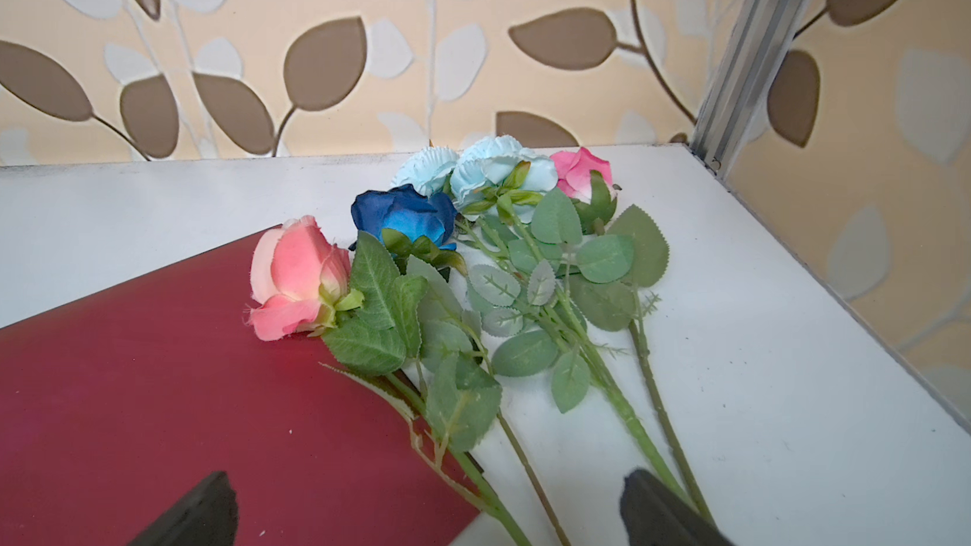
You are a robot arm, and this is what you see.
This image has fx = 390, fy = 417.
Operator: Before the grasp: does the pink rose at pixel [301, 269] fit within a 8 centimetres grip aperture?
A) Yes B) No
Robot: A) Yes
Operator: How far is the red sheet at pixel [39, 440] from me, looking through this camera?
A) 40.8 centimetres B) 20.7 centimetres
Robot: B) 20.7 centimetres
